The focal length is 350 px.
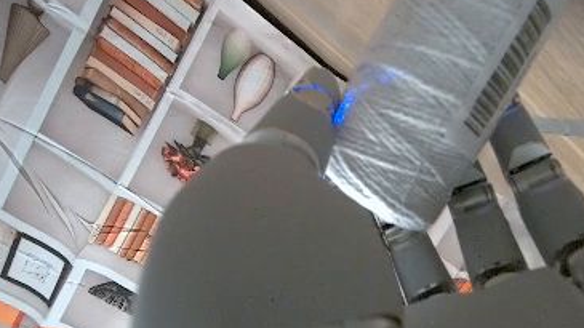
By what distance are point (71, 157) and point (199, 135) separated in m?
0.23

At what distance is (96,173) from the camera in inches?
27.93

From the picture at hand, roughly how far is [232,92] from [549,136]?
1.776 feet

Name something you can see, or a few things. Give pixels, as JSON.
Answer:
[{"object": "spool", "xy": [464, 52]}]

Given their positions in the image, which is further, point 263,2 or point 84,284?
point 84,284

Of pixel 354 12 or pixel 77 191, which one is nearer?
pixel 354 12

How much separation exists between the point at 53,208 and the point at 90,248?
90mm

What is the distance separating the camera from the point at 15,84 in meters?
0.69

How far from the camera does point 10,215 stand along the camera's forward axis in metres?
0.73

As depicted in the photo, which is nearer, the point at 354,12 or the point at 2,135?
the point at 354,12

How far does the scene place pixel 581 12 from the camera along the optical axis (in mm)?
136

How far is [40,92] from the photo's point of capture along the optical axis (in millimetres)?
697

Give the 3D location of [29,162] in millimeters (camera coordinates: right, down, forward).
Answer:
(-456, 4, 715)

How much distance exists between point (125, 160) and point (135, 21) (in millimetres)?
221

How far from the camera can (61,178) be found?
0.71m

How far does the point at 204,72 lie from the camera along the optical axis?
68.2 centimetres

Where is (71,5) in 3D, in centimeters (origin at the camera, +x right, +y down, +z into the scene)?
(-35.1, -23.2, 67.3)

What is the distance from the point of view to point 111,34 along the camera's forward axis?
68.3 centimetres
